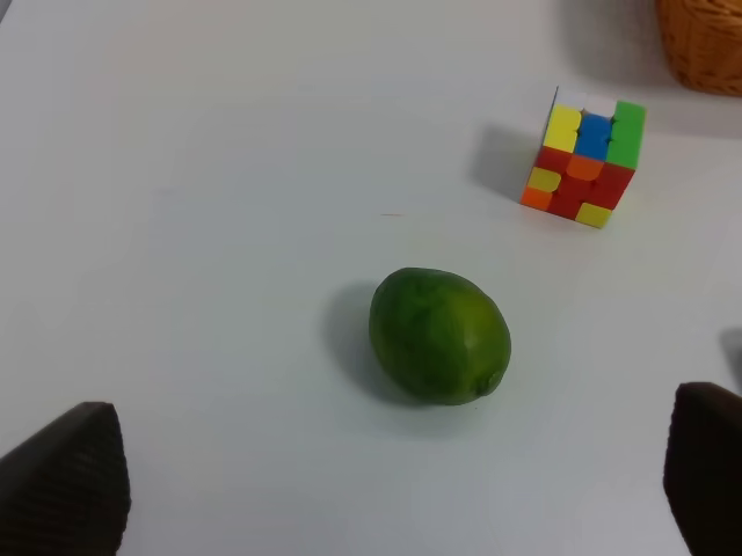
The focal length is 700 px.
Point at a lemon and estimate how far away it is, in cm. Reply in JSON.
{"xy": [441, 336], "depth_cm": 28.0}
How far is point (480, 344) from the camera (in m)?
0.280
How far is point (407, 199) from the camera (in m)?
0.396
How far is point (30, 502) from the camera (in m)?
0.093
